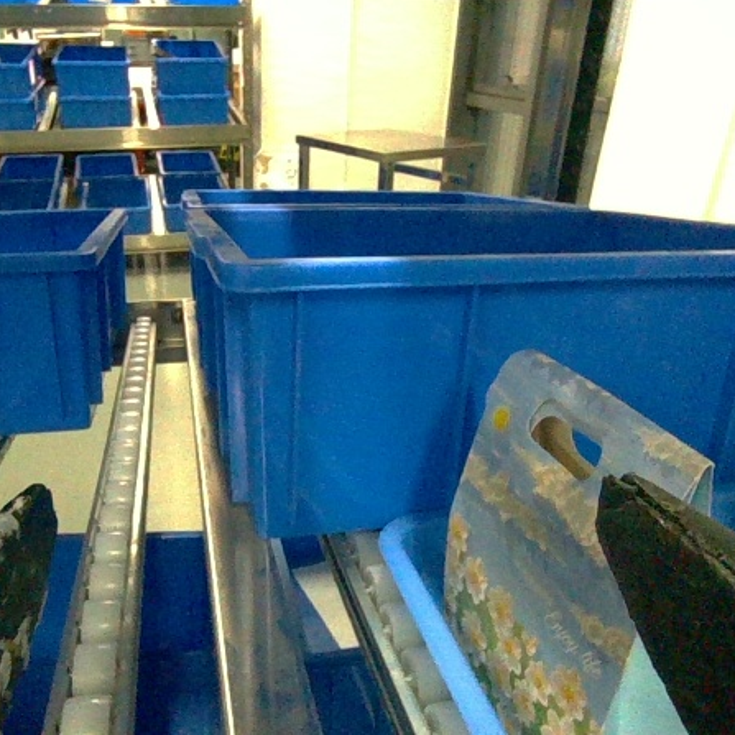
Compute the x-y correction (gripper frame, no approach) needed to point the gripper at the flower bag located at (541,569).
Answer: Move 97 mm to the right and 140 mm down.
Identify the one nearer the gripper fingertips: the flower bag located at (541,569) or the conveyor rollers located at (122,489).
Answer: The flower bag is the closer one.
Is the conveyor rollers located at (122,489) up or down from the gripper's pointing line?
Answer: It's down in the gripper's frame.
